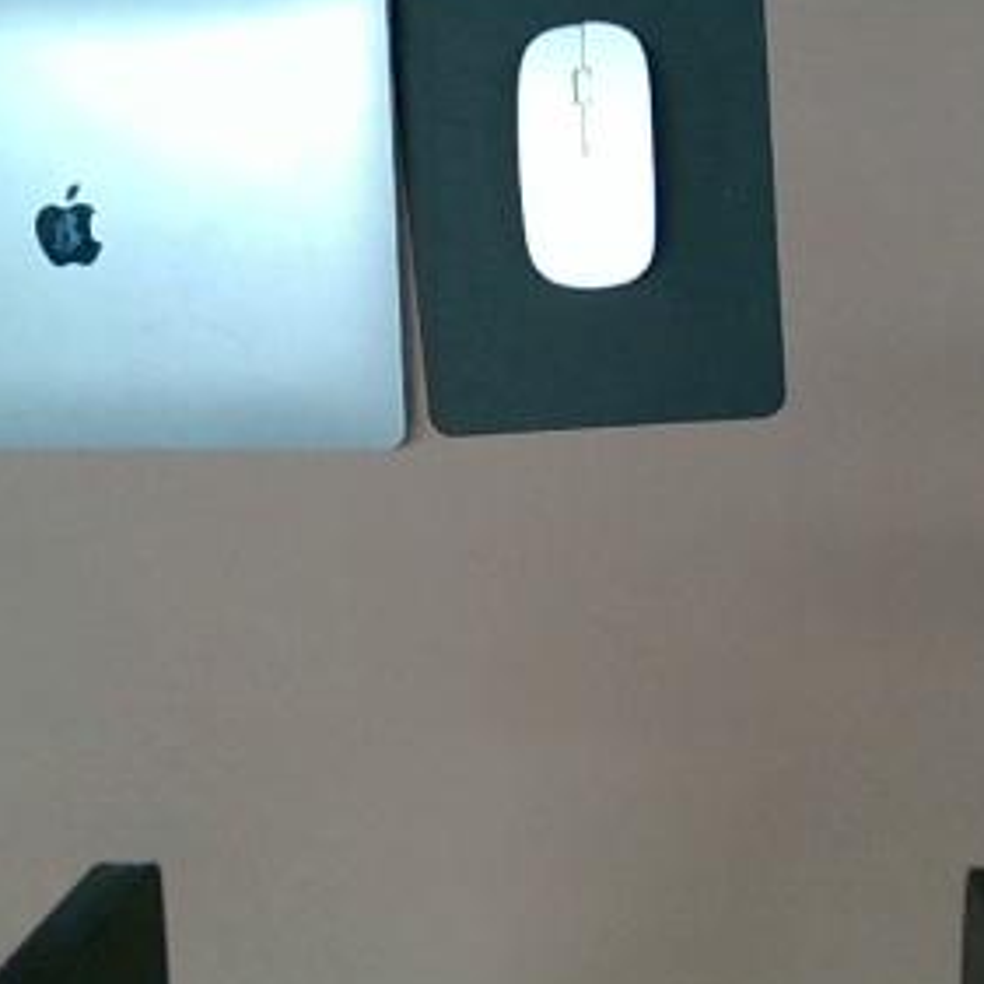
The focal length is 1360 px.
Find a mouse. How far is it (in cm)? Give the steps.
Position in the image: (586, 155)
Edges: (580, 22), (591, 288)
Span in pixels = √((591 − 580)² + (288 − 22)²) = 266 px
Real span ≈ 11.5 cm
Depth = focal length × real span ÷ span in pixels = 1360 × 11.5 ÷ 266 = 58.8 cm
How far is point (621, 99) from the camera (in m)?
0.589
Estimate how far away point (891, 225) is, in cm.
60.3
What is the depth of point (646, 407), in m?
0.622
